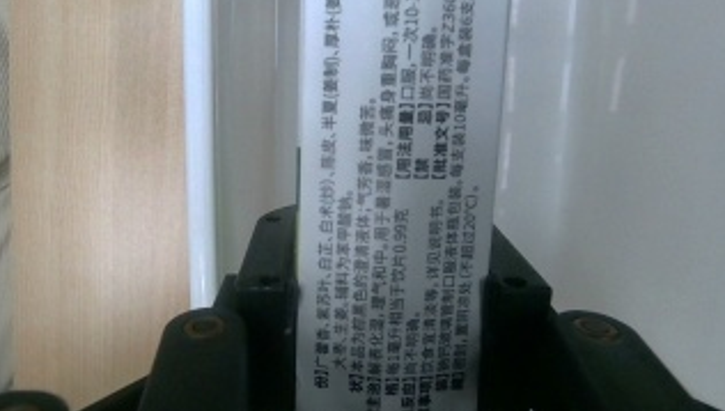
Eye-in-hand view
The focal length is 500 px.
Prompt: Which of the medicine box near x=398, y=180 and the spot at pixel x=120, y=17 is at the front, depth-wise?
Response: the medicine box near x=398, y=180

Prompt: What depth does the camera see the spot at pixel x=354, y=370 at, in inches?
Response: 3.0in

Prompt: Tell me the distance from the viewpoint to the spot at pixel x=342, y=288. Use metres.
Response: 0.076m

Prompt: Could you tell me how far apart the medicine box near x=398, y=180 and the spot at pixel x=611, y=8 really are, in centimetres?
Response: 24.5cm

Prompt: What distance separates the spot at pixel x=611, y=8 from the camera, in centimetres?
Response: 26.5cm

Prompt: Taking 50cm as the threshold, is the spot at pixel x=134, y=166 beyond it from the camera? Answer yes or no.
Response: no

